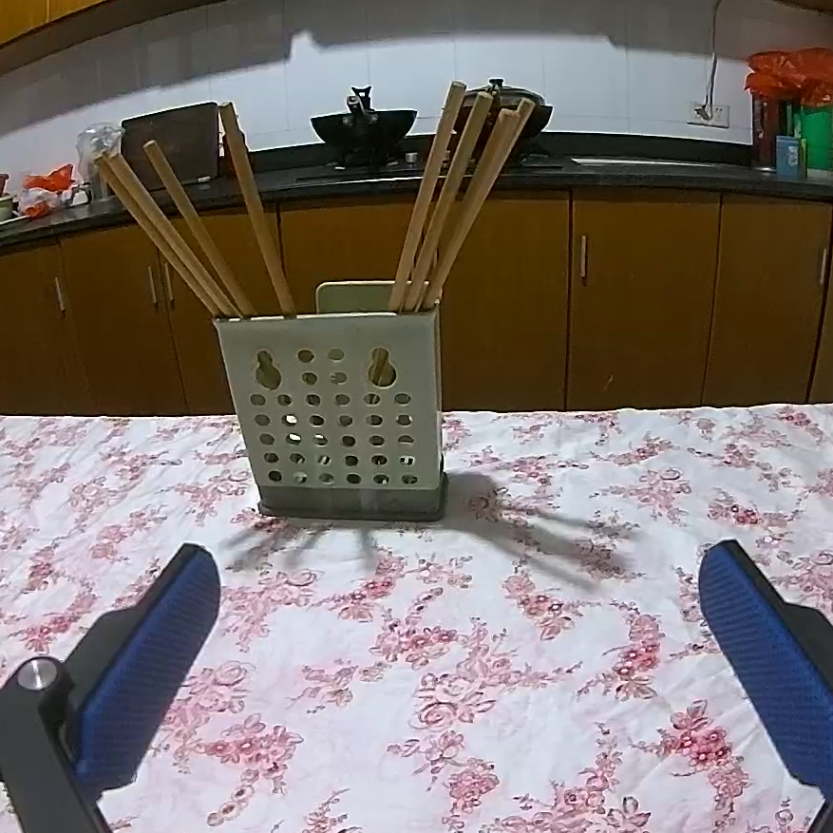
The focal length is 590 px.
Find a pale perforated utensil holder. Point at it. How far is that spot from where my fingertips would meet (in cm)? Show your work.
Where the fingertips would meet: at (465, 550), depth ≈ 12.9 cm
Pale perforated utensil holder: at (334, 392), depth ≈ 34.1 cm
Ahead = object depth − fingertip depth = 34.1 − 12.9 = 21.2 cm
Right of the fingertips ≈ -7.6 cm
Down from the fingertips ≈ -3.4 cm
Distance = √(ahead² + right² + down²) = √(21.2² + (-7.6)² + (-3.4)²) = 22.8 cm
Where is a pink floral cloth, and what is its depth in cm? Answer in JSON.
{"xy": [488, 727], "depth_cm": 23.2}
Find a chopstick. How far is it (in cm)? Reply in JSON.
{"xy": [214, 259], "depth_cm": 31.5}
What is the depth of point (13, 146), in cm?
181.4
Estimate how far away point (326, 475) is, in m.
0.372
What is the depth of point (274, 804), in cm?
19.1
